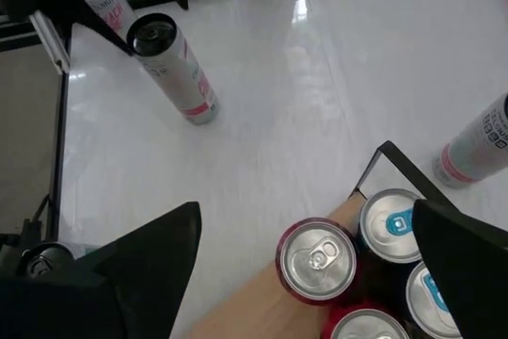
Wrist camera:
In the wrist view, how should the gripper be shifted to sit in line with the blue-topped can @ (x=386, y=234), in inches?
right: 2.5 inches; down: 2.4 inches

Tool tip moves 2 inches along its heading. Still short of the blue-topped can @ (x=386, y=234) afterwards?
yes

